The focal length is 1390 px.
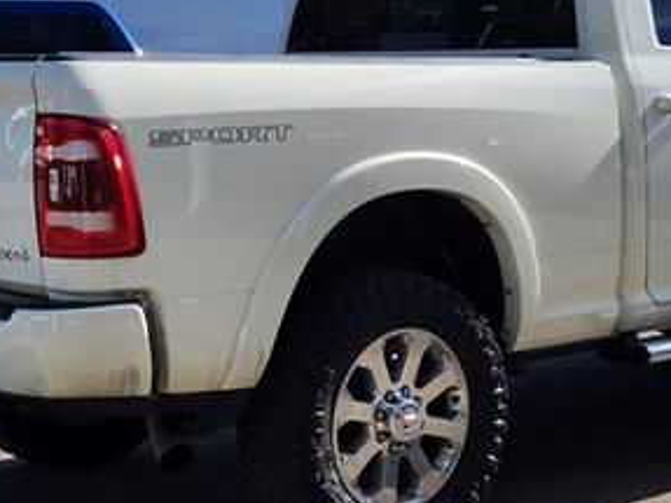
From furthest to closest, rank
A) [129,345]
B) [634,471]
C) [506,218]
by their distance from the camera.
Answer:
[634,471] → [506,218] → [129,345]

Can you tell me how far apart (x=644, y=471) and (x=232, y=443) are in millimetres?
1648

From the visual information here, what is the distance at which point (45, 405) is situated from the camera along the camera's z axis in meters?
3.70

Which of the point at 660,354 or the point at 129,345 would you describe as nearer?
the point at 129,345

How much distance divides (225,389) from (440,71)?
1197 mm

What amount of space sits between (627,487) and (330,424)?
1466 mm

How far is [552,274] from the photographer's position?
14.8ft

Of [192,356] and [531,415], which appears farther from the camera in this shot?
[531,415]

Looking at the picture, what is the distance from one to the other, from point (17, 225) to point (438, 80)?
135 cm

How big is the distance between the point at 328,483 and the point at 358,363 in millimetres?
353

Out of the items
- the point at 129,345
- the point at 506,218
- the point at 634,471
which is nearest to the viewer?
the point at 129,345

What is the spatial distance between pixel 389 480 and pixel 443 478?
0.19 metres

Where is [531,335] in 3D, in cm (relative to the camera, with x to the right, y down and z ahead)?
(64, 27, 453)

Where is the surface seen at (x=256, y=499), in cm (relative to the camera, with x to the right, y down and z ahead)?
(-22, 71, 407)

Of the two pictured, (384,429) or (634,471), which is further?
(634,471)

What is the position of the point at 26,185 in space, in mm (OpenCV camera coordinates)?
(-794, -171, 3651)

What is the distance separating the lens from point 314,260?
13.9 ft

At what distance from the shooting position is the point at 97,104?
11.7ft

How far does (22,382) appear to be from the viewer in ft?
11.9

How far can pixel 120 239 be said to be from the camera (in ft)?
11.8

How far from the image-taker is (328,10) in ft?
19.5

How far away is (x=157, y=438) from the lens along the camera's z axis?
12.8 ft

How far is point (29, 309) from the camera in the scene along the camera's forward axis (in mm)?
3619
